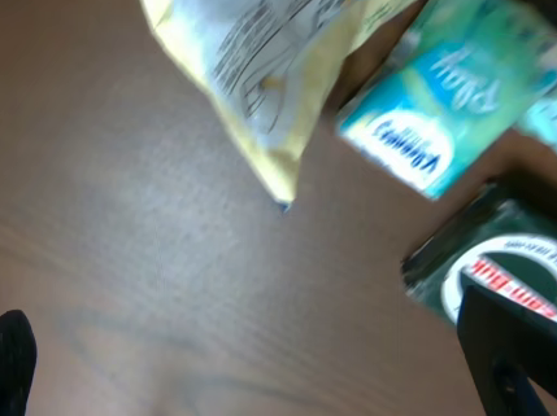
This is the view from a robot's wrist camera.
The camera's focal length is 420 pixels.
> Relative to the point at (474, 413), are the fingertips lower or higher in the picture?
Higher.
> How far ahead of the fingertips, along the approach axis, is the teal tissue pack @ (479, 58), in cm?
8.0 cm.
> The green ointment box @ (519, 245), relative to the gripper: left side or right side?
Right.
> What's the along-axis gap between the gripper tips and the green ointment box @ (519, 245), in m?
0.078 m.
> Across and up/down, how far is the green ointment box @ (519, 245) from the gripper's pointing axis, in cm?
12.0 cm right, then 2.7 cm down.
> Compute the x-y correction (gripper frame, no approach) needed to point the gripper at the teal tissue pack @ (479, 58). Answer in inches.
3.4 in right, then 1.9 in up.
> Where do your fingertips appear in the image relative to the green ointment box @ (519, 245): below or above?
Below.
